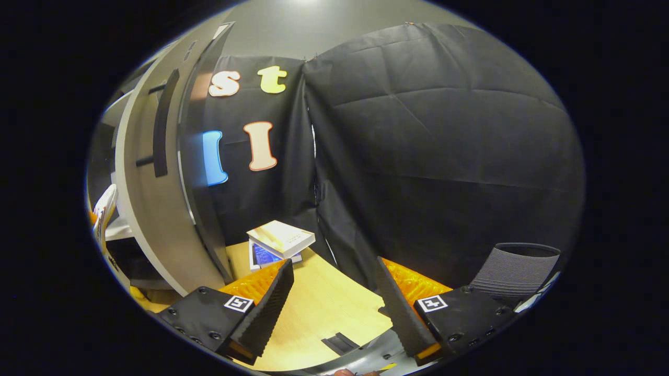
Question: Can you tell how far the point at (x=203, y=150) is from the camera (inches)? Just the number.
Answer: 18.9

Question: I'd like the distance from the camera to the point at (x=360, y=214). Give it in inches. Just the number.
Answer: 31.8

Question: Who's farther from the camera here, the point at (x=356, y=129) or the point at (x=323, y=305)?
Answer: point at (x=356, y=129)

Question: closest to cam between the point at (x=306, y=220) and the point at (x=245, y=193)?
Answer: point at (x=245, y=193)

